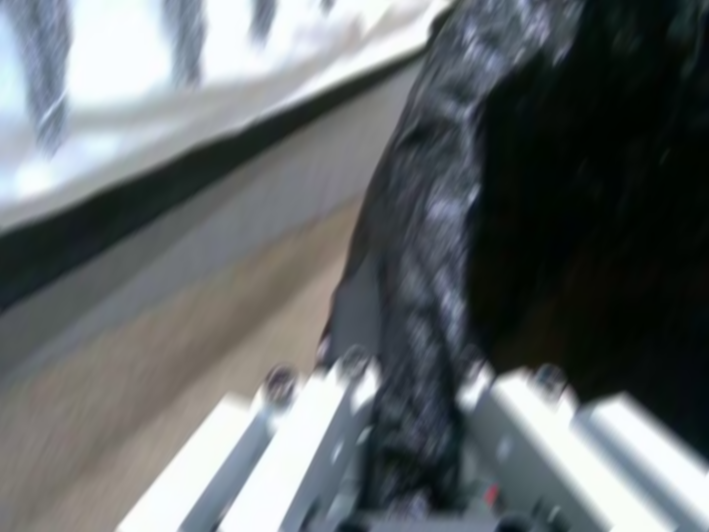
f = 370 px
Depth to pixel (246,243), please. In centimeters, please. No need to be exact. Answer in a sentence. It's roughly 59 centimeters from the lens.
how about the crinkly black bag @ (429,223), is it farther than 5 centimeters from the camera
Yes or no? yes
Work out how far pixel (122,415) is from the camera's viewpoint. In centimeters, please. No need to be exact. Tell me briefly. About 45 centimeters from the camera.
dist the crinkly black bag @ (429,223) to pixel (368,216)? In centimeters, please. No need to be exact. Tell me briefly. Straight line: 3 centimeters.
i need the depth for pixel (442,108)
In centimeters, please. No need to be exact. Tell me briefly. 12 centimeters or so.
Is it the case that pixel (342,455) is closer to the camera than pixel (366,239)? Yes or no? yes
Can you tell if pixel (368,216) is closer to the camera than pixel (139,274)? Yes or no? yes
